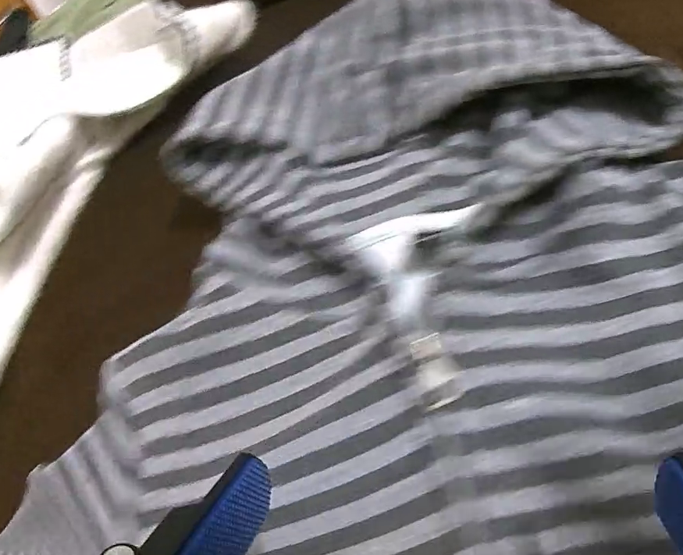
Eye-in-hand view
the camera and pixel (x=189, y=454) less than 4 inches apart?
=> No.
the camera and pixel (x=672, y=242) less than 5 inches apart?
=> No.
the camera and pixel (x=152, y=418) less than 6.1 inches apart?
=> No.
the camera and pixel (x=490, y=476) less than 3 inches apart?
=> No.
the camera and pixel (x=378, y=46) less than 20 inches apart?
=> Yes.
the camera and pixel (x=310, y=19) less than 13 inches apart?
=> No.
